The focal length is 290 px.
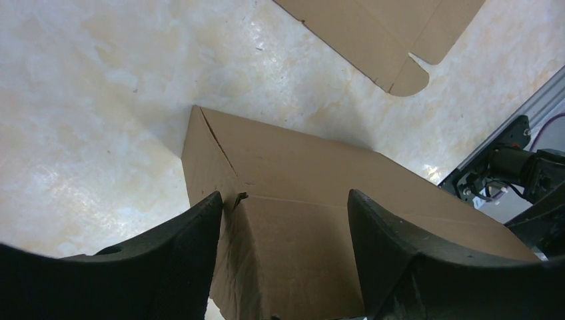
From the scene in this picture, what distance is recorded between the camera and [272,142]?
26.0 cm

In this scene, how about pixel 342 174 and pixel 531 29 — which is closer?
pixel 342 174

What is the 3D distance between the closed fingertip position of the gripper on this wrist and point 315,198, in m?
0.033

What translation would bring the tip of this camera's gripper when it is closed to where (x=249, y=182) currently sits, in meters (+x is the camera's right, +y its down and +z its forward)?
(-0.021, -0.007, 0.012)

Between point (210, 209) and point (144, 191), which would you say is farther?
point (144, 191)

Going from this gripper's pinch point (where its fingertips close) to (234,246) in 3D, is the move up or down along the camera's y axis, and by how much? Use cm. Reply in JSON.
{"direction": "down", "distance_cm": 2.0}

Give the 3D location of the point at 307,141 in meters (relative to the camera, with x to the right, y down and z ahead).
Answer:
(0.022, -0.021, 0.316)

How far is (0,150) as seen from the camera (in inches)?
9.46

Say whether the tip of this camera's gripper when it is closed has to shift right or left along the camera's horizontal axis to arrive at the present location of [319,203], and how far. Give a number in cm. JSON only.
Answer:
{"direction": "right", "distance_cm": 1.9}

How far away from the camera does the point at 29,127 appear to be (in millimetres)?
244

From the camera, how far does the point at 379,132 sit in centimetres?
41.0

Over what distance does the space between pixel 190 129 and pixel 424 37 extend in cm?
32.8

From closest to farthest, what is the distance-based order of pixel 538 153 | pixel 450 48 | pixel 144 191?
pixel 144 191 < pixel 450 48 < pixel 538 153

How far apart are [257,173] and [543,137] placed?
702 millimetres

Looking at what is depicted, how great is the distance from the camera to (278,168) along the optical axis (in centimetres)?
20.0

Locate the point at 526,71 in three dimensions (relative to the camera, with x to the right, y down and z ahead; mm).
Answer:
(430, -160, 510)

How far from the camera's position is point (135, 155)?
0.285 meters

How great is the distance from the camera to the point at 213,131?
22.6cm

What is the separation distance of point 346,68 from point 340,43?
31 millimetres

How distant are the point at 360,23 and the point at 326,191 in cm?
24.4

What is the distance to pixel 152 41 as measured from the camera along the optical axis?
26.2 cm

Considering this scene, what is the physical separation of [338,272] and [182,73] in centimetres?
24.1

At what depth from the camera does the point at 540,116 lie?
571 millimetres

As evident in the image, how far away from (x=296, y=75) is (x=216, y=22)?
10.2cm

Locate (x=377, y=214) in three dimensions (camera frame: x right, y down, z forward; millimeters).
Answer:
(34, 21, 110)

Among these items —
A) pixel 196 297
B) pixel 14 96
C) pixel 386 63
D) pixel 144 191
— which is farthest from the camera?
pixel 386 63
